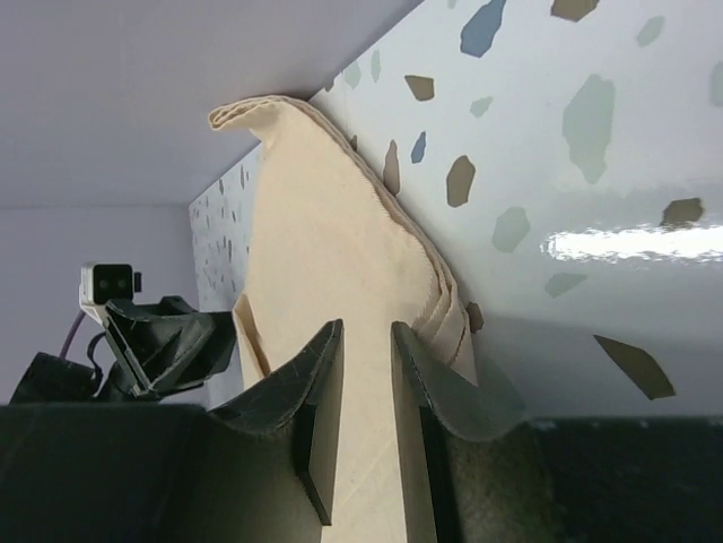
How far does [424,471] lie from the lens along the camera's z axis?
75 mm

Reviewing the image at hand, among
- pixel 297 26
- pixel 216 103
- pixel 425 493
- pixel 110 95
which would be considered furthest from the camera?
pixel 216 103

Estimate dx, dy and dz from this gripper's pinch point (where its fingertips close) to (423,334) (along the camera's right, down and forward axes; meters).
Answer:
(0.018, 0.000, -0.009)

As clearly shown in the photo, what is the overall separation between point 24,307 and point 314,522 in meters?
0.731

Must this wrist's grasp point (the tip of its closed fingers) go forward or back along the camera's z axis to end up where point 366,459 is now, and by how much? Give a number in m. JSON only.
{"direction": "forward", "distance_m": 0.050}

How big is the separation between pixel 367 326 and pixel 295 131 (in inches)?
4.10

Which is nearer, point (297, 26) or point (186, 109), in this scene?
point (297, 26)

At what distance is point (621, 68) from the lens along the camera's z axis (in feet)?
0.291

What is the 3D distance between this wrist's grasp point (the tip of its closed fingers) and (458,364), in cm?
3.3

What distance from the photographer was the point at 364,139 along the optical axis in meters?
0.182

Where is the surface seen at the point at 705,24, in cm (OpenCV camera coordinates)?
(5.8, -4.4, 7.6)

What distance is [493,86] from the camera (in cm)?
11.9

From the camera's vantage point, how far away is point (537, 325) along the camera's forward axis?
114 mm

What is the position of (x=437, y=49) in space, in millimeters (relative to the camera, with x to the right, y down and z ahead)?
(21, -71, 137)

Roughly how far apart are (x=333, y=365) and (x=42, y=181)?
1.541ft

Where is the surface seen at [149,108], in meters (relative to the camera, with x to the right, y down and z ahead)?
(-0.119, -0.092, 0.237)

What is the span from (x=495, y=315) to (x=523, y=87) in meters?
0.060

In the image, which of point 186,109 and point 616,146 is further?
point 186,109

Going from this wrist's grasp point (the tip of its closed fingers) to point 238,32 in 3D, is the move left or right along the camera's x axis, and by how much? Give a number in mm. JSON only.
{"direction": "left", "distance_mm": 47}

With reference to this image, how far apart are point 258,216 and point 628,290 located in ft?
0.829

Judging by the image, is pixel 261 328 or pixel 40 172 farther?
pixel 40 172

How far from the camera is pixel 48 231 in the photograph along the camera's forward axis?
645 mm

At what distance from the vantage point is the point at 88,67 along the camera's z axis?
0.184 m

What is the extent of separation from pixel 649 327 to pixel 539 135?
0.051 meters

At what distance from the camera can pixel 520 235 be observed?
4.58 inches

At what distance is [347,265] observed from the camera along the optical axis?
0.644ft

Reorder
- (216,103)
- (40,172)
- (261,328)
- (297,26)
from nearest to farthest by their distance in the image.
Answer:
(297,26), (216,103), (261,328), (40,172)
